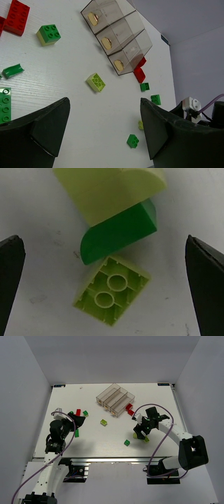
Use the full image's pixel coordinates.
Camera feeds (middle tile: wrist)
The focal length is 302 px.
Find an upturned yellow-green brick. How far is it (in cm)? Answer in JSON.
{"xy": [111, 290], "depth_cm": 19.3}
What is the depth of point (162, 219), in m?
0.194
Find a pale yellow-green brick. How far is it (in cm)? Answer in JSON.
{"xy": [104, 175], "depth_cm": 15.3}
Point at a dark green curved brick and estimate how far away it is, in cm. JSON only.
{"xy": [120, 235], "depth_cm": 16.7}
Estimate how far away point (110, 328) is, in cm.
23.1
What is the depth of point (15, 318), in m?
0.236
